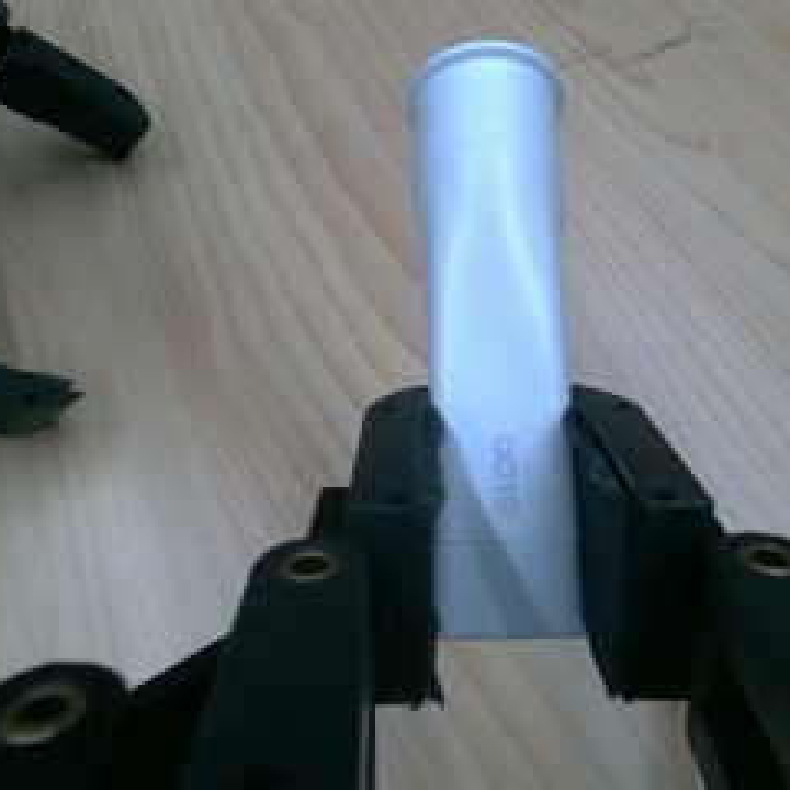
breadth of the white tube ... 2cm
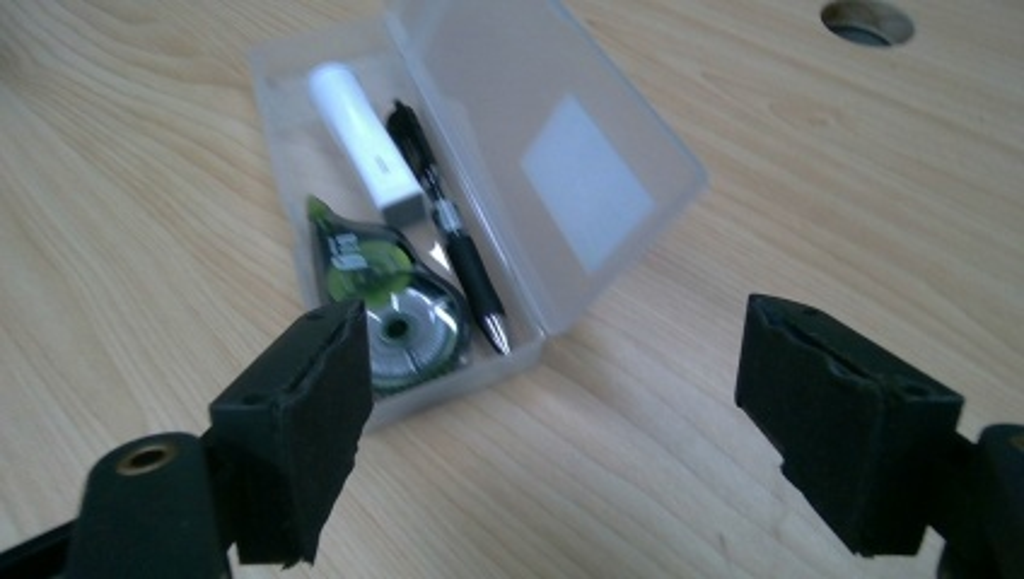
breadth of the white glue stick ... 2cm
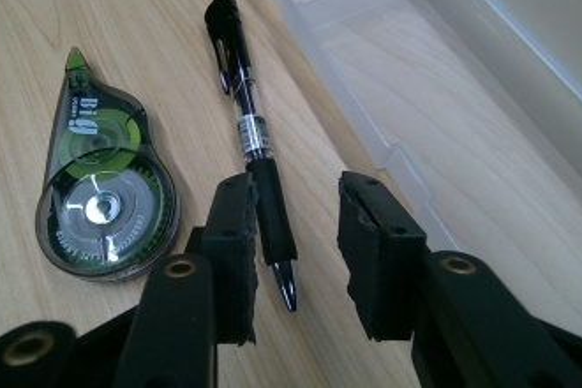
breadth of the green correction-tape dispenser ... 5cm
